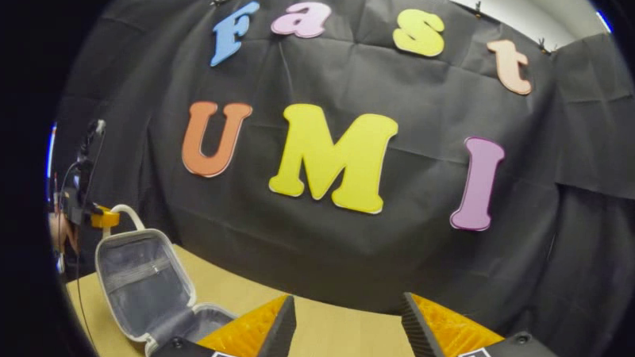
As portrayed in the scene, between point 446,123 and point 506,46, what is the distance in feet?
1.802

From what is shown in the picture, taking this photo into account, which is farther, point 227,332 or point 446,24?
point 446,24

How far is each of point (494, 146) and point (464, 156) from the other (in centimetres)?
12.5

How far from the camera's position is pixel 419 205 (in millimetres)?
701

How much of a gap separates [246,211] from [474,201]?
0.739m

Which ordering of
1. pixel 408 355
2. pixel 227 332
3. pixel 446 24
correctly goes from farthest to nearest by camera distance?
pixel 446 24
pixel 408 355
pixel 227 332

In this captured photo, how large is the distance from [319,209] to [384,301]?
413mm

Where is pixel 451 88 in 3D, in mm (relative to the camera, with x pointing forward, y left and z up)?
(733, -423, 352)

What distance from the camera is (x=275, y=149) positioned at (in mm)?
863

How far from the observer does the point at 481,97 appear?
0.714m

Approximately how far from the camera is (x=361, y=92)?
0.793m

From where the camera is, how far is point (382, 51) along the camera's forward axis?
2.622 ft

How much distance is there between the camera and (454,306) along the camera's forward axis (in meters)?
0.710

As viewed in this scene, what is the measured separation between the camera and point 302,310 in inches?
27.87

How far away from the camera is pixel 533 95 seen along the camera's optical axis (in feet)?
2.274

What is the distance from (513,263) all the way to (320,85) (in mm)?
988

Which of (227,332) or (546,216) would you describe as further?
(546,216)

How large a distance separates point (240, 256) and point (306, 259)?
0.836 ft

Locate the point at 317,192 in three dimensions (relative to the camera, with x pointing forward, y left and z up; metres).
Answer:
(0.796, 0.001, -0.046)

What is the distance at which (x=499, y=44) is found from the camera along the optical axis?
2.357 ft

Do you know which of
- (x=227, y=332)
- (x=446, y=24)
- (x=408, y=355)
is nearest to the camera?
(x=227, y=332)

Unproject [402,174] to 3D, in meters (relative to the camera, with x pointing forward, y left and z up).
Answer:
(0.728, -0.243, 0.017)

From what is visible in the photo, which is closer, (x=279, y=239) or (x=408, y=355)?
(x=408, y=355)
